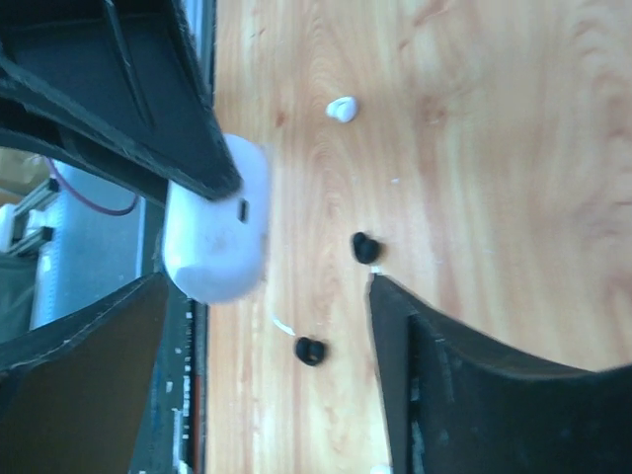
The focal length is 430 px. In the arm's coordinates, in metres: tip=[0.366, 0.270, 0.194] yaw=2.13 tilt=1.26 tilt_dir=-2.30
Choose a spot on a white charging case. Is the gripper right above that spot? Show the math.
White charging case: at (214, 231)
Where the gripper would land: (452, 316)
Offset right in the image ≈ -0.012 m
Offset up in the image ≈ 0.019 m
Image right, in the arm's axes = (cos(yaw), sin(yaw)) = (cos(2.13), sin(2.13)) = (-0.531, 0.848)
Image up, in the arm's axes = (-sin(yaw), cos(yaw)) = (-0.848, -0.531)
Move = offset right × image right + offset up × image up = -0.012 × (-0.531, 0.848) + 0.019 × (-0.848, -0.531) = (-0.010, -0.020) m
Target = tip + move = (0.366, 0.270) + (-0.010, -0.020) = (0.356, 0.250) m
Distance to move = √((-0.010)² + (-0.020)²) = 0.022 m
Lined up (within 0.02 m)? 0.022 ≥ 0.02, so no
